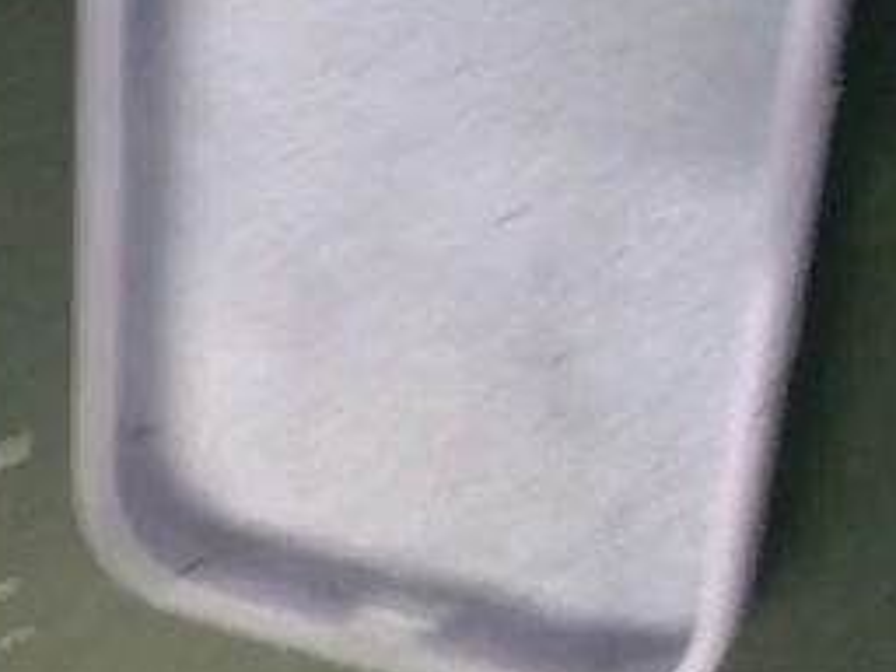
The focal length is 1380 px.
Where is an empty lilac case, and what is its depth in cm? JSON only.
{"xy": [463, 145], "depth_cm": 14.5}
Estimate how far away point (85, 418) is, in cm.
17.5
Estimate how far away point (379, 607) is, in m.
0.159
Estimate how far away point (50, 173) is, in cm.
17.1
